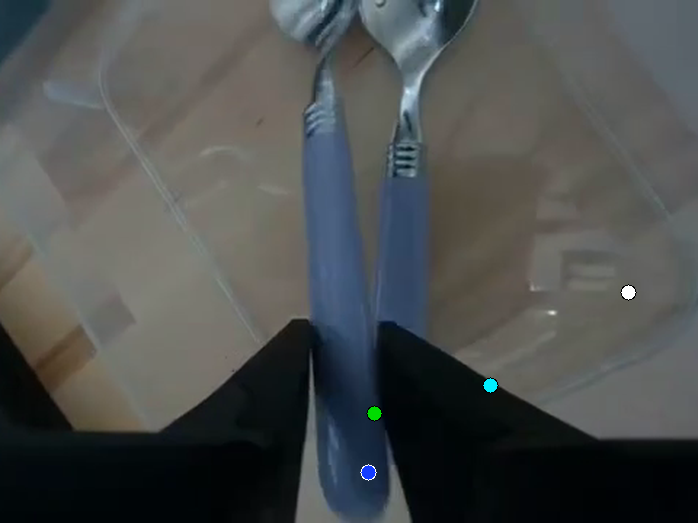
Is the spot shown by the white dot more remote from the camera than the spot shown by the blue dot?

Yep.

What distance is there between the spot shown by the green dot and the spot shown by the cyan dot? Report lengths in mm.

Close to 31 mm.

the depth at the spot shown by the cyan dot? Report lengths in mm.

Somewhere near 76 mm.

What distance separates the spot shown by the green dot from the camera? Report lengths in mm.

It's 99 mm away.

